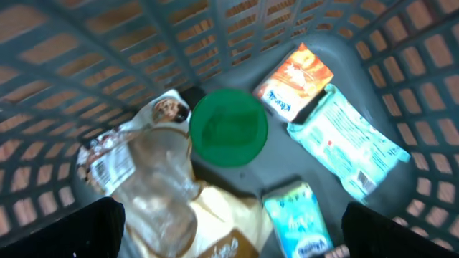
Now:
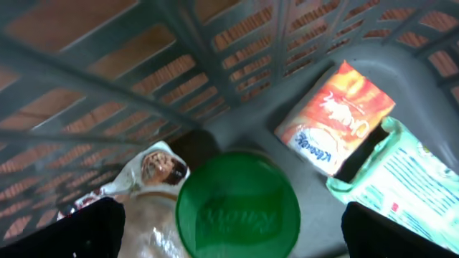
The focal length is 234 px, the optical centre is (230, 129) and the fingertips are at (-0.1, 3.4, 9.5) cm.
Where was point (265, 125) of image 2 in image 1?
[246, 87]
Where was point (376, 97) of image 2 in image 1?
[321, 69]
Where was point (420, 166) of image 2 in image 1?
[345, 115]
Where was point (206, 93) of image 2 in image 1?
[211, 52]
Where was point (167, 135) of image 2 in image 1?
[176, 86]
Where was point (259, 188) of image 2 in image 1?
[243, 110]
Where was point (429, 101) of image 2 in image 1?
[356, 76]
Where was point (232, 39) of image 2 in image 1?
[234, 13]
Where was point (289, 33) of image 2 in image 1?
[267, 15]
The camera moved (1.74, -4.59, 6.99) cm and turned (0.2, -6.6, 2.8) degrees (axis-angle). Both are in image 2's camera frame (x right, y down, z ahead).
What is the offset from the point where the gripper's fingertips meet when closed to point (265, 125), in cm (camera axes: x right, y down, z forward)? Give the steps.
In image 1: (246, 87)
Lens distortion: small
With the camera's turn undone = (246, 87) rotated by (-0.2, 6.6, -2.8) degrees = (271, 86)
Shift in y = 86 − 125 = -39 px
Pixels from centre = 86 − 129 = -43 px
Depth = (focal length × move down − pixels from centre × move ahead) ÷ shift = (234 × (-4.59) − (-43) × 6.99) ÷ (-39) = (-1074.06 − (-300.57)) ÷ (-39) = -773.49 ÷ (-39) = 19.8 cm
Right of the camera = (x − centre x) × depth ÷ focal length = (265 − 230) × 19.8 ÷ 234 = 3.0 cm
Down from the camera = (y − centre y) × depth ÷ focal length = (125 − 129) × 19.8 ÷ 234 = -0.3 cm
Offset = (right, down, depth) − fingertips = (3.0, -0.3, 19.8) − (-0.1, 3.4, 9.5) = (3.1, -3.7, 10.3) cm
Would the fingertips close on that exact spot? no
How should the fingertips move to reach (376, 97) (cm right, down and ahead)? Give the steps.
In image 1: (321, 69)
Lens distortion: small
With the camera's turn undone = (321, 69) rotated by (-0.2, 6.6, -2.8) degrees = (350, 61)
Shift in y = 61 − 97 = -36 px
Pixels from centre = 61 − 129 = -68 px
Depth = (focal length × move down − pixels from centre × move ahead) ÷ shift = (234 × (-4.59) − (-68) × 6.99) ÷ (-36) = (-1074.06 − (-475.32)) ÷ (-36) = -598.74 ÷ (-36) = 16.6 cm
Right of the camera = (x − centre x) × depth ÷ focal length = (376 − 230) × 16.6 ÷ 234 = 10.4 cm
Down from the camera = (y − centre y) × depth ÷ focal length = (97 − 129) × 16.6 ÷ 234 = -2.3 cm
Offset = (right, down, depth) − fingertips = (10.4, -2.3, 16.6) − (-0.1, 3.4, 9.5) = (10.5, -5.7, 7.1) cm
Would the fingertips close on that exact spot? no
